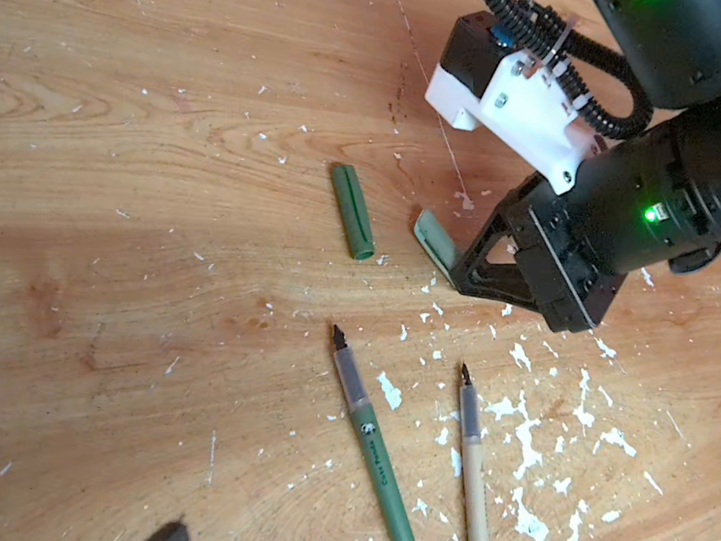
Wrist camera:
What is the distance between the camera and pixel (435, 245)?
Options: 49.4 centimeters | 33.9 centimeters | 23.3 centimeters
33.9 centimeters
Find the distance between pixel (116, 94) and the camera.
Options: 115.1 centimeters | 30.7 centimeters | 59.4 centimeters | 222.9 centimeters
30.7 centimeters
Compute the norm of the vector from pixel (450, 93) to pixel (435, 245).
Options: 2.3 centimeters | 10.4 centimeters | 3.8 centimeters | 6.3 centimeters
10.4 centimeters
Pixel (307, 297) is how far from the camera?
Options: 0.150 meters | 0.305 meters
0.305 meters
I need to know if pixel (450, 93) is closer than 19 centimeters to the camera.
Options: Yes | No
No
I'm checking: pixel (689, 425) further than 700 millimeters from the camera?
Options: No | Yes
No
